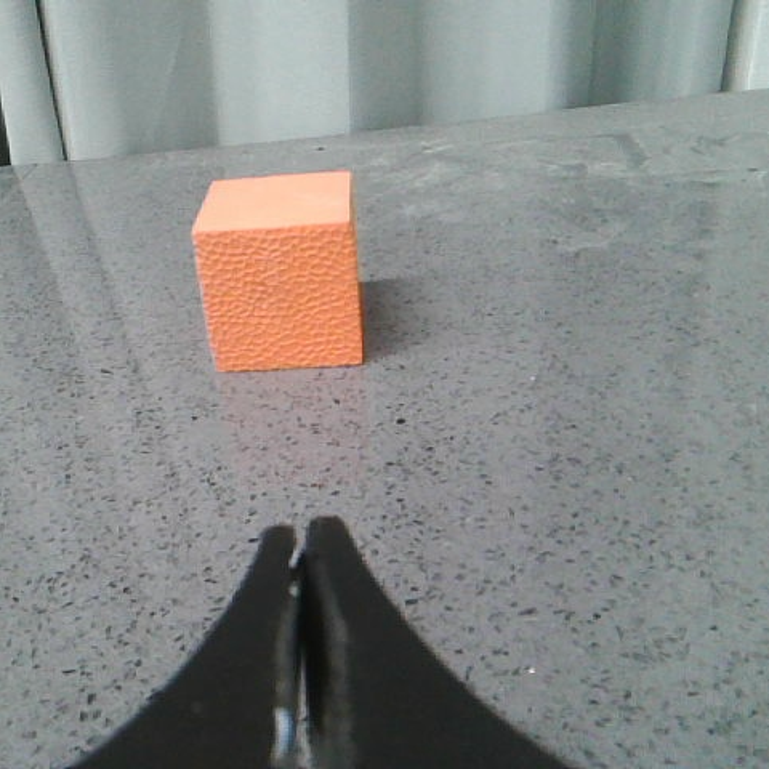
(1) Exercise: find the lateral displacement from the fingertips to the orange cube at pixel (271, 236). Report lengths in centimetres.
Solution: left by 1.5
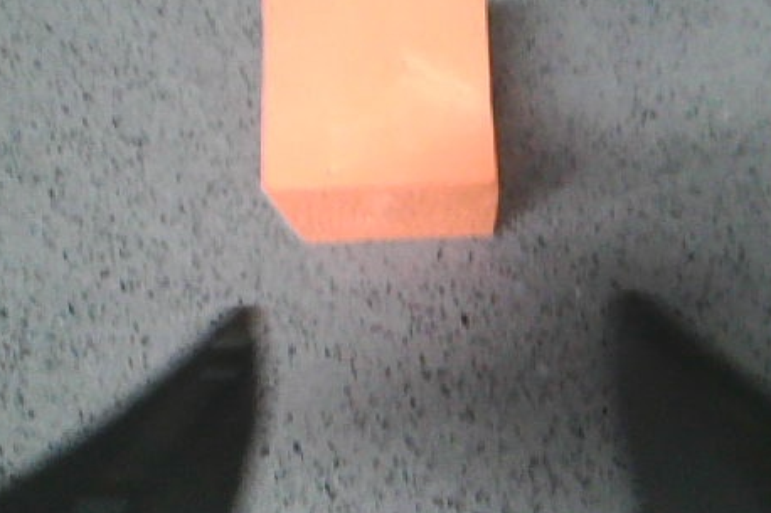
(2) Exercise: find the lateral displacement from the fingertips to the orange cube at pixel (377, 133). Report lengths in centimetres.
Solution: left by 1.8
